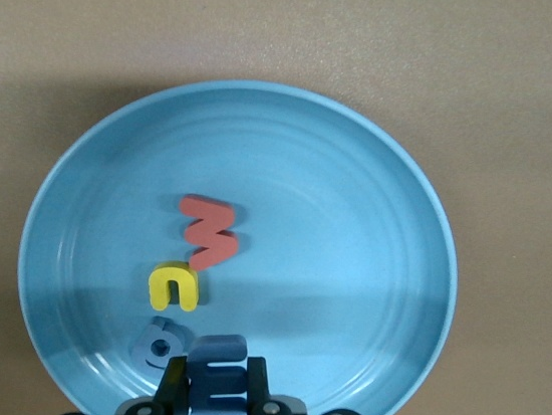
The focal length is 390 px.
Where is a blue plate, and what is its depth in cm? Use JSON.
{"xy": [337, 287], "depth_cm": 19.2}
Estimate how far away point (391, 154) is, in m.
0.154
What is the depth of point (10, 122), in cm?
17.3
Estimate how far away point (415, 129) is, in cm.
17.1
